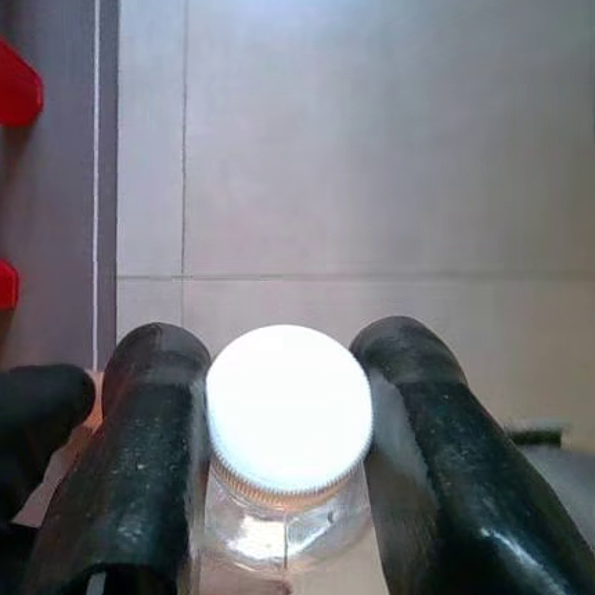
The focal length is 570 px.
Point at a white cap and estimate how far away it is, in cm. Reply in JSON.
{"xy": [288, 390], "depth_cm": 8.4}
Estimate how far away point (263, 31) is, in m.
0.70
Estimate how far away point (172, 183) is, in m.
0.72
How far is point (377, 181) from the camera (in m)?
0.68
